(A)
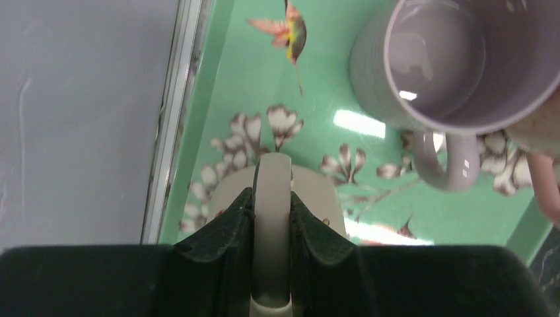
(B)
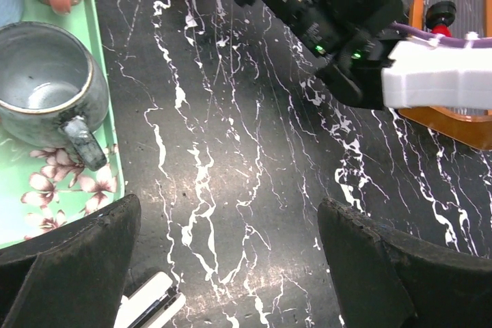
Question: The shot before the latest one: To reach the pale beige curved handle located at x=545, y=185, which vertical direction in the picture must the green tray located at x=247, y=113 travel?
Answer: down

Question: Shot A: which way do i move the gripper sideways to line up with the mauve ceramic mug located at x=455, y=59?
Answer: right

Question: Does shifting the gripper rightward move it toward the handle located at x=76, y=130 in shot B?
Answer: no

